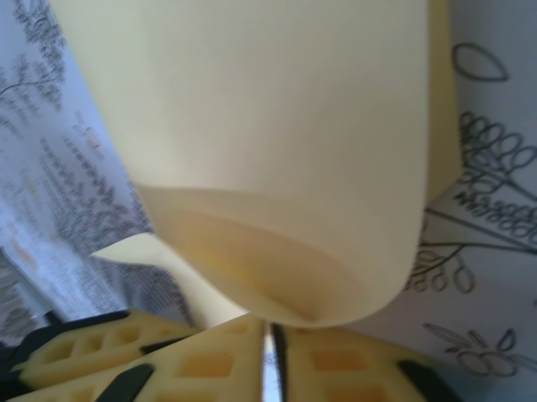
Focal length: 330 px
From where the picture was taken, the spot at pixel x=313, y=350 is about 6.8 centimetres away.
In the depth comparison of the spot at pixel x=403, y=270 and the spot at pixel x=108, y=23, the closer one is the spot at pixel x=403, y=270.
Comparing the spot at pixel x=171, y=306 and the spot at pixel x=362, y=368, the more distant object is the spot at pixel x=171, y=306.
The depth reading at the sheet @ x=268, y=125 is 6.3 centimetres.
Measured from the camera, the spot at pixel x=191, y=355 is 6.8 centimetres away.
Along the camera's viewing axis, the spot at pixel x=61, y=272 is 26.8 centimetres out.
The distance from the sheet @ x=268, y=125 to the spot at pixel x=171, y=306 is 10.8 centimetres.
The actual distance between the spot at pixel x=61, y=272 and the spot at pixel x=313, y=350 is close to 27.2 centimetres.
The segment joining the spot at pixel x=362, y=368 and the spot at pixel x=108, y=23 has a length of 9.9 centimetres.
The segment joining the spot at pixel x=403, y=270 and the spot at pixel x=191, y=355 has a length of 4.6 centimetres.
